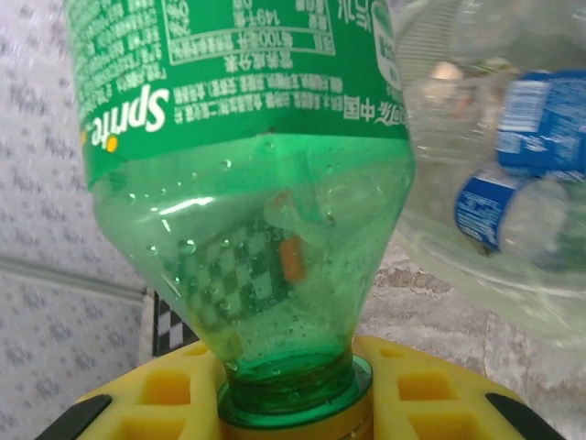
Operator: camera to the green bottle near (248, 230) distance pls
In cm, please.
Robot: 5.8 cm
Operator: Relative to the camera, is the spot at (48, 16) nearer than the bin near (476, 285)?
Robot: no
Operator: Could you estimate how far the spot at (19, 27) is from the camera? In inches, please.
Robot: 15.9 in
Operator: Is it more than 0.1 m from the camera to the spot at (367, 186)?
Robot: no
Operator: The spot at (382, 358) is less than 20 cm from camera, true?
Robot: yes
